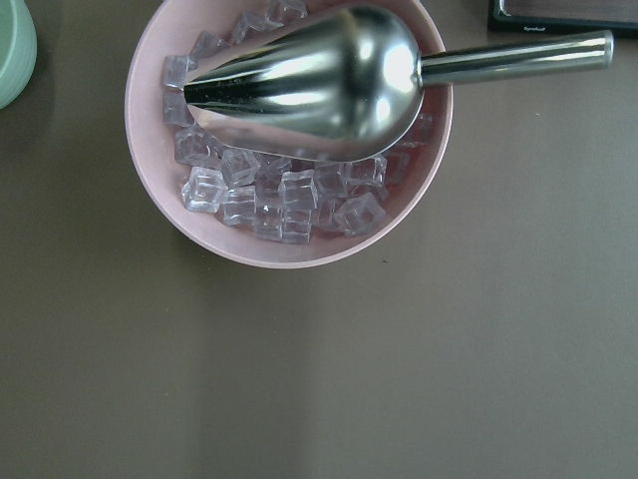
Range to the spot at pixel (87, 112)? 38.8 cm.
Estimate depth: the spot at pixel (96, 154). 38.6 cm.
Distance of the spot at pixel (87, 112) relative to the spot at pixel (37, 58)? 6.6 cm.
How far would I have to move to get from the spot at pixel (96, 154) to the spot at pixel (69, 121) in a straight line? 3.7 cm.
